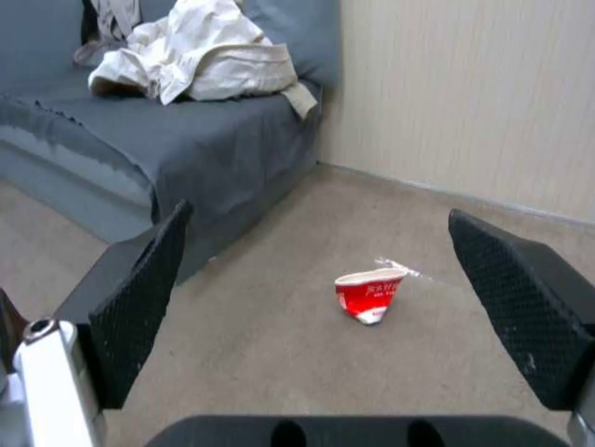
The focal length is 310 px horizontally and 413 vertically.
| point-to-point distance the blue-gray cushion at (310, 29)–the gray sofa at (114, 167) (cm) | 68.4 |
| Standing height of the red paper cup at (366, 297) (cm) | 8.3 |
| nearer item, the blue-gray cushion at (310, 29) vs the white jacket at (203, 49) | white jacket |
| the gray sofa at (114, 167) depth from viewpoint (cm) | 68.2 |
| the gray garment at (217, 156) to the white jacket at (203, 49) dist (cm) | 28.1 |
